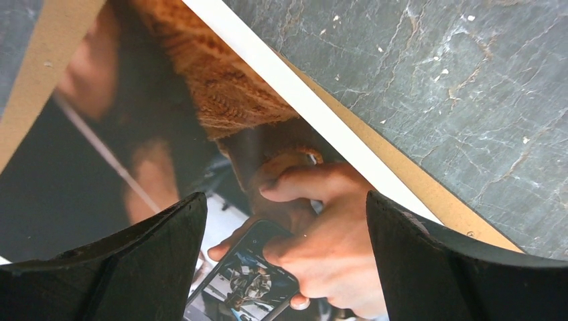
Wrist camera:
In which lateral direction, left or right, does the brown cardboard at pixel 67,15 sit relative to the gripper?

left

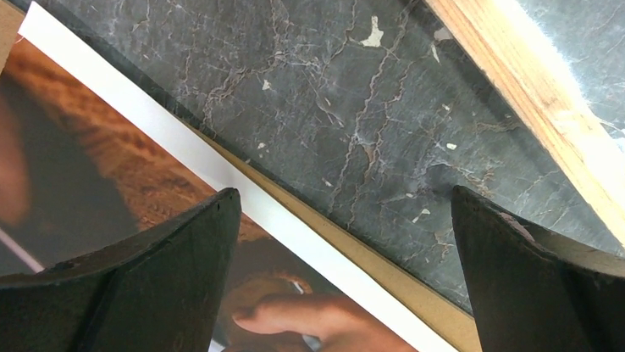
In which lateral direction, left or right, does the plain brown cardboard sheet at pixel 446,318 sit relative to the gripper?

right

